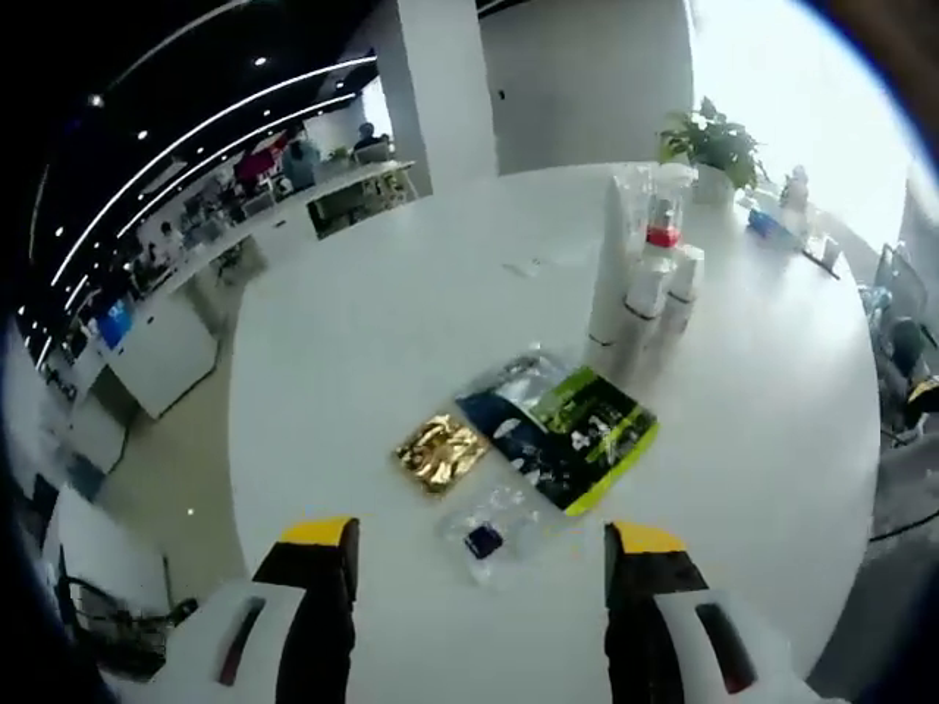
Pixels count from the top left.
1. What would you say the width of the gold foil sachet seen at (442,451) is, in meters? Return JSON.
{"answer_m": 0.062}
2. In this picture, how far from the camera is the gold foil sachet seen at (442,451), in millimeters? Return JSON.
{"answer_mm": 252}
